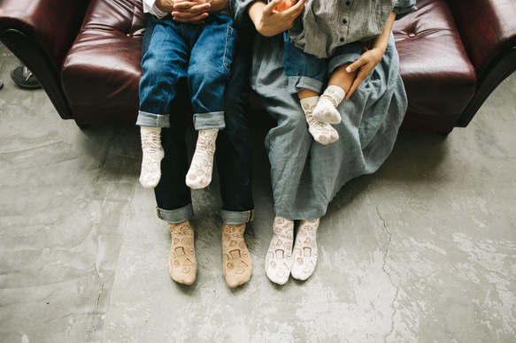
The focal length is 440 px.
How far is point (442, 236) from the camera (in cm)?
185.8
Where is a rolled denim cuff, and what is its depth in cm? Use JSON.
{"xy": [176, 214], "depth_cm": 171.7}
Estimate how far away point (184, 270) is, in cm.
169.7
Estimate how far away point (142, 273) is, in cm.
174.3
